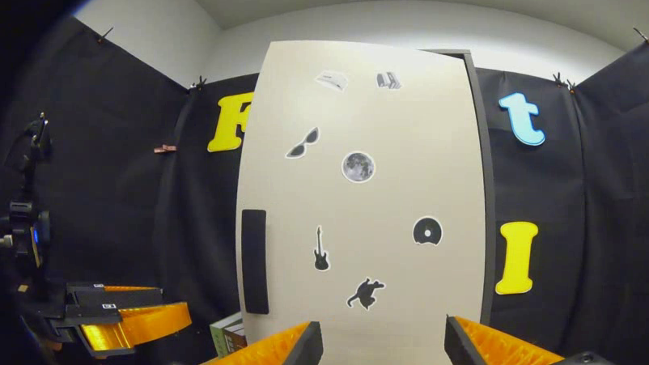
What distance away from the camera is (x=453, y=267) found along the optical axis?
30.2 cm

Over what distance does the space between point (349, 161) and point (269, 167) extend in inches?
4.40

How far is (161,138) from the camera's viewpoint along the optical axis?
1103 millimetres

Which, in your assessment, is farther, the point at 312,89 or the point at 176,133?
the point at 176,133

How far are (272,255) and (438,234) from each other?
0.228 m

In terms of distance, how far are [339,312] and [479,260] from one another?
0.214m

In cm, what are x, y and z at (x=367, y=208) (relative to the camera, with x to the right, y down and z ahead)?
(5.7, 3.9, 33.7)

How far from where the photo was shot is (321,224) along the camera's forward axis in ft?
1.106

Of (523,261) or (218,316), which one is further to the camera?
(218,316)

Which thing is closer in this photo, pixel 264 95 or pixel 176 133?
pixel 264 95

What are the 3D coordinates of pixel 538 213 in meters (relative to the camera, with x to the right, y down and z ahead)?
(0.753, 0.109, 0.682)

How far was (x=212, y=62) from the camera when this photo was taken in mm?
1372

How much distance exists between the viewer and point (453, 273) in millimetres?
300

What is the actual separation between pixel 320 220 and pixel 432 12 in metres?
1.462

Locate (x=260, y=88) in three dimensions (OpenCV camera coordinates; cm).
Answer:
(-10.9, -17.0, 38.5)

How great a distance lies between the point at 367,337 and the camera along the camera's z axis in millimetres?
294

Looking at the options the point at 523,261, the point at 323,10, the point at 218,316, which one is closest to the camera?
the point at 523,261

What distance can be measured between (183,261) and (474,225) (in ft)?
3.690

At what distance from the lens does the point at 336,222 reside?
1.103 feet

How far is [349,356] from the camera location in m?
0.289

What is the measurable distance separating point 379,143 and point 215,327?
25.41 inches

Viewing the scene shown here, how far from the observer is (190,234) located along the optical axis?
100.3 cm

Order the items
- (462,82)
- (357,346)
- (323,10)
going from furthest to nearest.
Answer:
1. (323,10)
2. (462,82)
3. (357,346)
